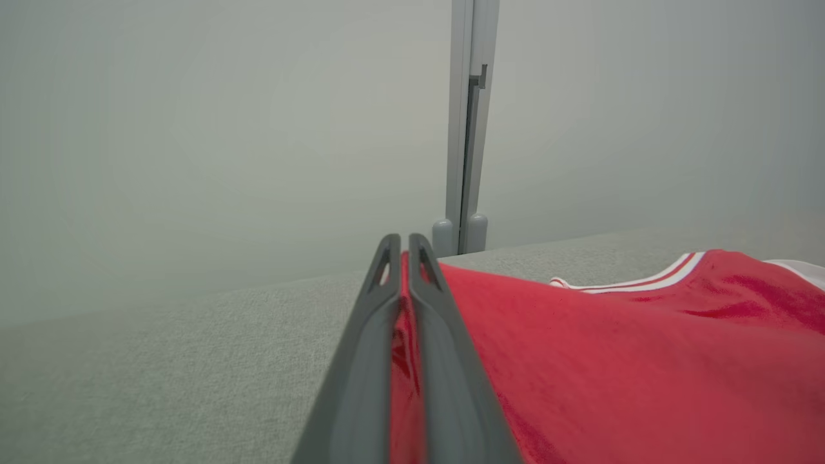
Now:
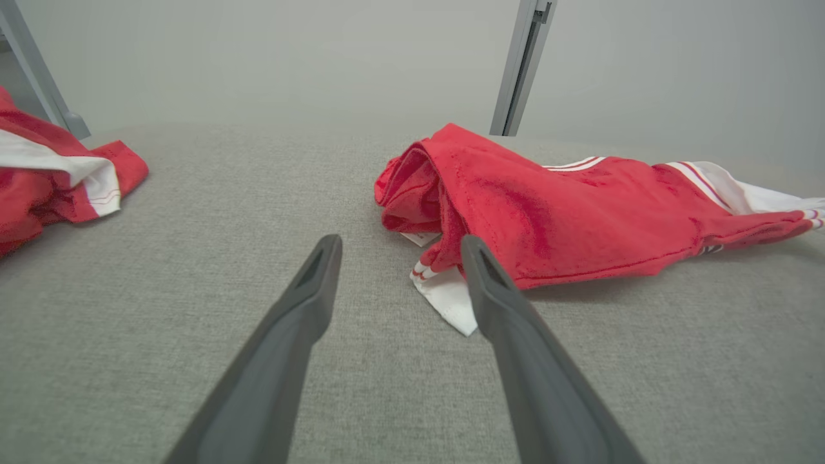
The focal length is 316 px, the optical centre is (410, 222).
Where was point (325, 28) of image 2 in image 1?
[211, 144]
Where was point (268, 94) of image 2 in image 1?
[155, 229]
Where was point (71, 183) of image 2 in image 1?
out of view
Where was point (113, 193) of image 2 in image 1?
out of view
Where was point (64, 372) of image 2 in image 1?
out of view
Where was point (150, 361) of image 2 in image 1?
out of view
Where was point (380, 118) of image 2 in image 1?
[307, 231]
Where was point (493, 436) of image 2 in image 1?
out of view
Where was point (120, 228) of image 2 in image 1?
out of view
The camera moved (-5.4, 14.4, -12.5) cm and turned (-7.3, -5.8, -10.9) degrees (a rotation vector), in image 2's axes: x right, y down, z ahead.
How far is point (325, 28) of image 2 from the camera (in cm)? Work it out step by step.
In image 1: (211, 144)
Lens distortion: small
Without the rotation = (211, 144) rotated by (7.3, 5.8, 10.9) degrees = (267, 72)
Disparity in x = 267 - 325 = -58 px
Pixels from centre = 267 - 410 = -143 px
Depth = (focal length × move right - pixels from centre × move ahead) / disparity = (316 × (-5.4) - (-143) × (-12.5)) / (-58) = (-1706.4 - 1787.5) / (-58) = -3493.9 / (-58) = 60.2 cm
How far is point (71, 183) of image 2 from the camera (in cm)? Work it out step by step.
In image 1: out of view, so can't triangulate
Depth ≈ 21.4 cm
